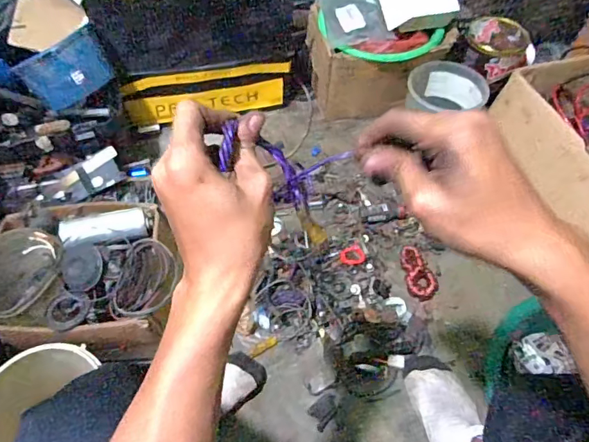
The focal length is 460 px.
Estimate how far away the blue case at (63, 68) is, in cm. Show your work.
Edges: (31, 95), (104, 53)
Actual size: about 16.5 cm
Size in the image = sqrt((104 - 31)^2 + (95 - 53)^2) = 84 px
Depth = focal length * actual size / size in the image = 460 * 16.5 / 84 = 90.4 cm
